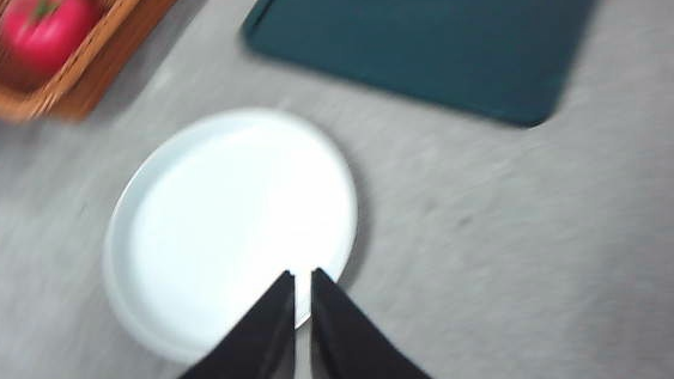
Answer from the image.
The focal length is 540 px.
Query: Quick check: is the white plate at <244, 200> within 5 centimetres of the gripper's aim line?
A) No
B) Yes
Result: A
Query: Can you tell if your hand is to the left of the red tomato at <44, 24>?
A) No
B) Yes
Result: A
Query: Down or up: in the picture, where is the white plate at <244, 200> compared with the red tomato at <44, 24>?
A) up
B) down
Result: B
